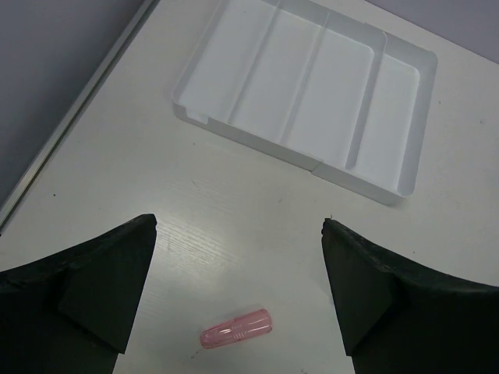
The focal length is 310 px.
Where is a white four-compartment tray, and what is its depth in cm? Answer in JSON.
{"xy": [293, 79], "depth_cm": 47.3}
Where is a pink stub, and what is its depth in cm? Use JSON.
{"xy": [255, 323], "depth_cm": 35.9}
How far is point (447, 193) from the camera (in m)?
0.47
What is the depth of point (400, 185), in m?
0.45
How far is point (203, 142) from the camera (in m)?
0.42
